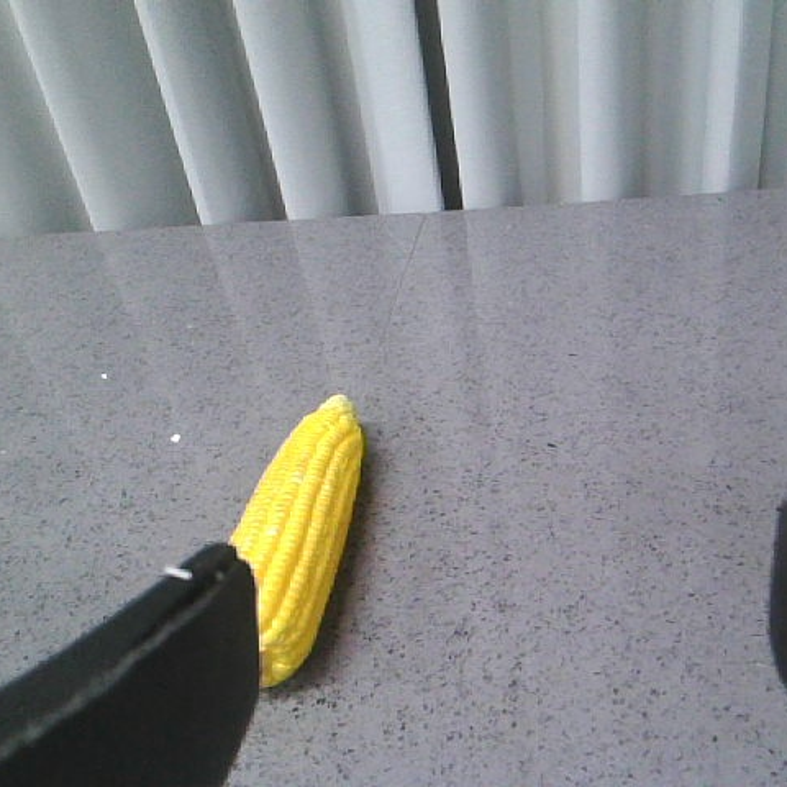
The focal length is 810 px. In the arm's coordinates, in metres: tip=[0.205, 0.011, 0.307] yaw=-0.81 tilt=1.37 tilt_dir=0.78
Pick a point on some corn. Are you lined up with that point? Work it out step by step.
Corn: pixel (291, 532)
Spot straight below the gripper: below the image
Error right in the image ≈ -0.117 m
Error up in the image ≈ 0.182 m
Image right, in the arm's axes = (cos(yaw), sin(yaw)) = (cos(-0.81), sin(-0.81)) = (0.689, -0.724)
Image up, in the arm's axes = (-sin(yaw), cos(yaw)) = (0.724, 0.689)
Move = error right * image right + error up * image up = -0.117 * (0.689, -0.724) + 0.182 * (0.724, 0.689) = (0.051, 0.210) m
Goal = tip + move = (0.205, 0.011) + (0.051, 0.210) = (0.256, 0.221) m
Length of the move = sqrt(0.051^2 + 0.210^2) = 0.216 m
Lined up (within 0.02 m)? 0.216 >= 0.02, so no
